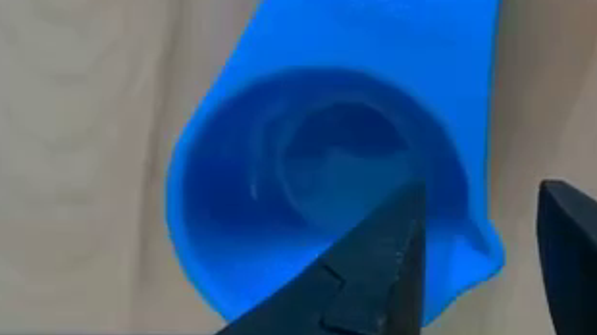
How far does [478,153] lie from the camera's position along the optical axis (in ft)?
0.342

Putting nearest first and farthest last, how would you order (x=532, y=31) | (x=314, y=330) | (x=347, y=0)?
(x=314, y=330) < (x=347, y=0) < (x=532, y=31)

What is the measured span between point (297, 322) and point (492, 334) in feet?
0.368

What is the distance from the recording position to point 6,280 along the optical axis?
186mm

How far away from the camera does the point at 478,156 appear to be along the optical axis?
10.4cm

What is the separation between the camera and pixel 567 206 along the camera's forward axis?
0.086 meters

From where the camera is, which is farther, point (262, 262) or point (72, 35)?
point (72, 35)

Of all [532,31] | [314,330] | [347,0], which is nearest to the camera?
[314,330]

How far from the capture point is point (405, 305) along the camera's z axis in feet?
0.241

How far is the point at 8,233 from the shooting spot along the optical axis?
179 millimetres

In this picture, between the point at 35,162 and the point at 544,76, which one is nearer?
the point at 544,76

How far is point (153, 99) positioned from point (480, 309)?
95mm

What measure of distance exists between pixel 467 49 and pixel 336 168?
0.038m

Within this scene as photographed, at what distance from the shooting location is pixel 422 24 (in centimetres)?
10.3

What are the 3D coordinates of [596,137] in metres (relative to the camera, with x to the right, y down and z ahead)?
(0.067, -0.006, 0.131)

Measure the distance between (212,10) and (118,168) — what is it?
0.048 m

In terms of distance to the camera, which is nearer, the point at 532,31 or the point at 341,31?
the point at 341,31

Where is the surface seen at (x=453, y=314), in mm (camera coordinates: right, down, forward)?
(40, 38, 159)

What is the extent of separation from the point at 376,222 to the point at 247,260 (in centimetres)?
3.9

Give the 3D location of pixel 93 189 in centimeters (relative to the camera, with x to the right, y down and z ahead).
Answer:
(-4.9, 0.5, 16.7)

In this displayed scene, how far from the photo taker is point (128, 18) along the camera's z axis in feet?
0.478

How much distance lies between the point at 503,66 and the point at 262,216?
2.35 inches

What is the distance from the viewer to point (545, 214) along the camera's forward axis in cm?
9.6
